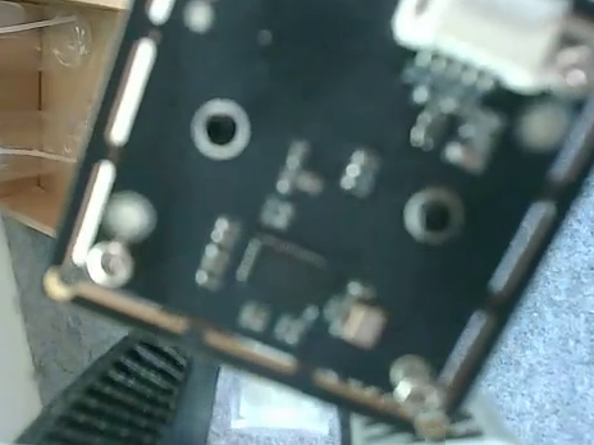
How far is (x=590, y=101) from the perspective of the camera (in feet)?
0.228

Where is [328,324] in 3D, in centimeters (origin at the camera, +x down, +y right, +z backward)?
(1.4, 0.4, -8.1)

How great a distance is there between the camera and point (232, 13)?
69mm

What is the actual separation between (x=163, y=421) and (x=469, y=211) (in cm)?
5.6

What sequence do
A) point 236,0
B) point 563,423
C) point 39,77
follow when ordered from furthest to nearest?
point 39,77, point 563,423, point 236,0

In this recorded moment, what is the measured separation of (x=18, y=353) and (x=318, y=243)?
0.488 metres

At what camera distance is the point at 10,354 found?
482 millimetres

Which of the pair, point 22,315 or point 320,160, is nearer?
point 320,160

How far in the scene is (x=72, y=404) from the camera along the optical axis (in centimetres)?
9.0

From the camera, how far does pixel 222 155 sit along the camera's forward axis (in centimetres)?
7.6

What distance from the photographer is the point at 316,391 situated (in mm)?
85

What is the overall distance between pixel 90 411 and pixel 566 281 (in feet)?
0.753

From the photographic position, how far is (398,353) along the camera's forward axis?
8.2 cm

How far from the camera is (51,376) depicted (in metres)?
0.465

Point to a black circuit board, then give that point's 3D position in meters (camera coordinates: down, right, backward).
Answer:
(313, 178), at (-0.006, 0.002, -0.074)

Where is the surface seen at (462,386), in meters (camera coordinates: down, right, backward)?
(0.023, 0.023, -0.083)

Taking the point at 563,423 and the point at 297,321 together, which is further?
the point at 563,423

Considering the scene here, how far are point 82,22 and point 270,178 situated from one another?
332mm
